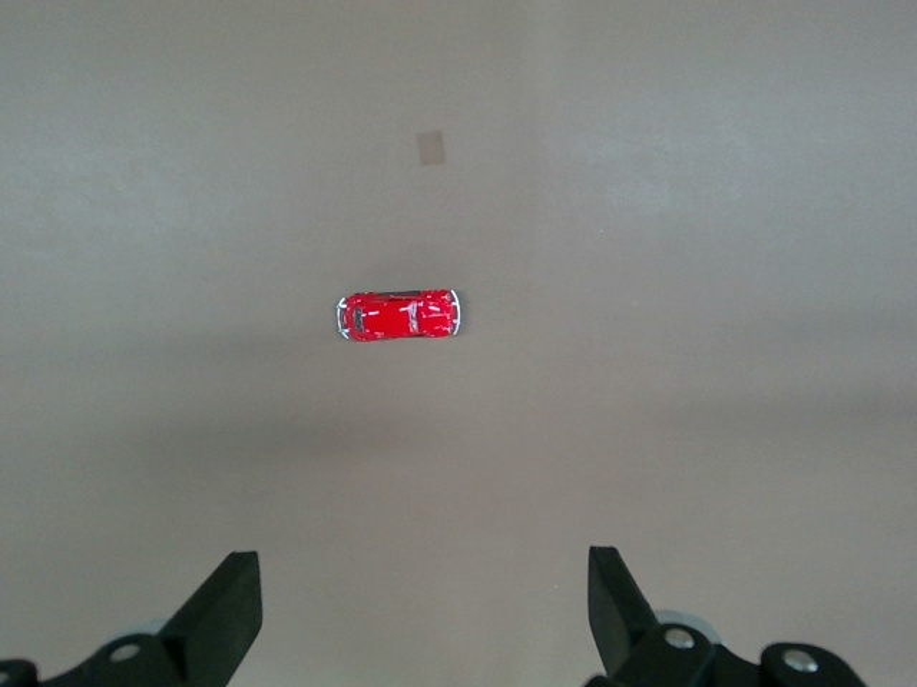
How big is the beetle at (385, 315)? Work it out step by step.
True size ≈ 11.5 cm
Edges: (337, 318), (460, 312)
Size in pixels = √((460 − 337)² + (318 − 312)²) = 123 px
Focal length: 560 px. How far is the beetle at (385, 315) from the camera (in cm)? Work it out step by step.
Depth = focal length × true size / size in pixels = 560 × 11.5 / 123 = 52.4 cm
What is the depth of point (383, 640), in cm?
61.3
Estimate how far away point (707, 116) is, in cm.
50.0
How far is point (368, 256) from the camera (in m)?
0.526
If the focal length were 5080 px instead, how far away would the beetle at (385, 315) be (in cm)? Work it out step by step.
Depth = focal length × true size / size in pixels = 5080 × 11.5 / 123 = 475.0 cm
